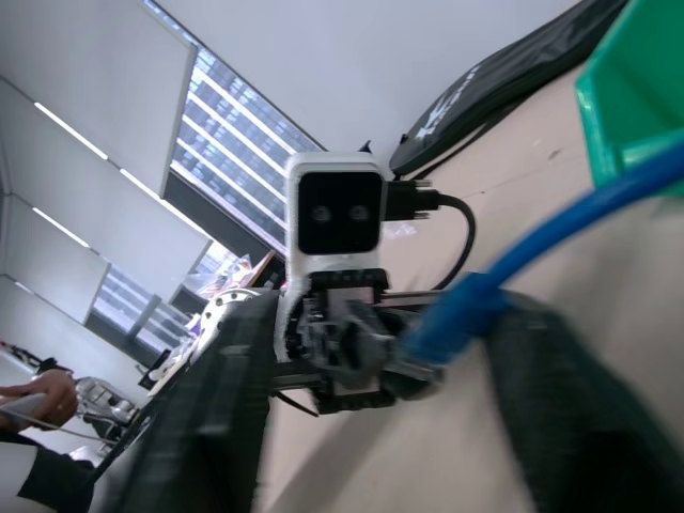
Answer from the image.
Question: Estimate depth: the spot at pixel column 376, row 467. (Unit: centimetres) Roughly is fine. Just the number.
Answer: 24

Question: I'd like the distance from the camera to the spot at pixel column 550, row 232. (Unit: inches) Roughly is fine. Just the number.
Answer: 3

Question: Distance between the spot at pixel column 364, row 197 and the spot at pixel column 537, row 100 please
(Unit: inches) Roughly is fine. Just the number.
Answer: 13

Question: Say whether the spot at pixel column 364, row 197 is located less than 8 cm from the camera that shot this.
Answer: No.

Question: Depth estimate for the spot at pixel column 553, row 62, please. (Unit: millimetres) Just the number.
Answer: 398

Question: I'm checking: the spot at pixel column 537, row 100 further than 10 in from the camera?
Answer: Yes.

